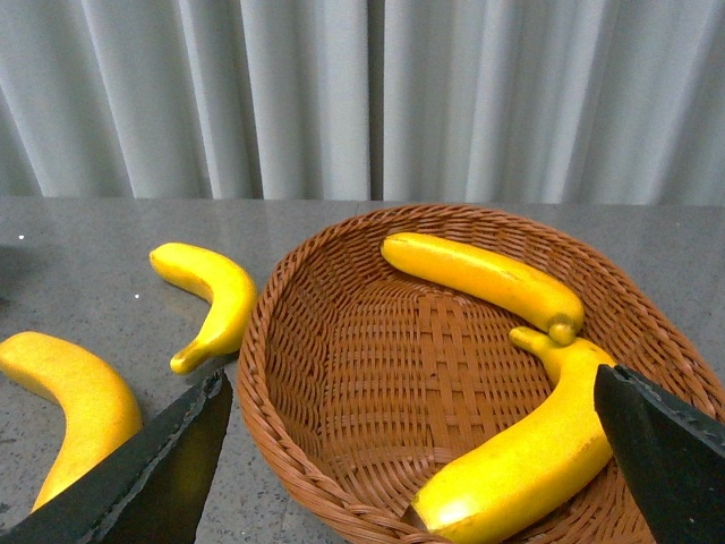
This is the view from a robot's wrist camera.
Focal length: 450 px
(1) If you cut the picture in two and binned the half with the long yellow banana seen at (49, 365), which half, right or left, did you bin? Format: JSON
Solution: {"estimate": "left"}
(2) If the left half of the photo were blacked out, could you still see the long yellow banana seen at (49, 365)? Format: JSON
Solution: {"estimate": "no"}
